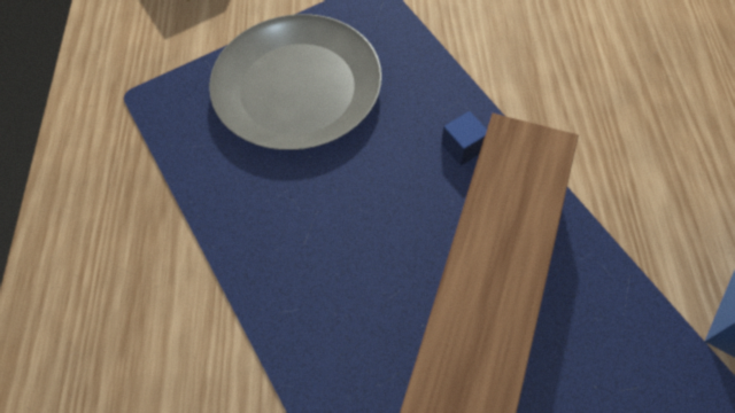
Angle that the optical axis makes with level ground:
62°
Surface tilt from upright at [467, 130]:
90°
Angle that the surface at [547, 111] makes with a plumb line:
90°
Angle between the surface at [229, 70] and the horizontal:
29°
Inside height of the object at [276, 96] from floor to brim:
0.014 meters
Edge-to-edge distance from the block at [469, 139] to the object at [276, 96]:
0.065 meters
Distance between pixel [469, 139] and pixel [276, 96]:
0.180 meters
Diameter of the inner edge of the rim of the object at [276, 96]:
0.151 meters
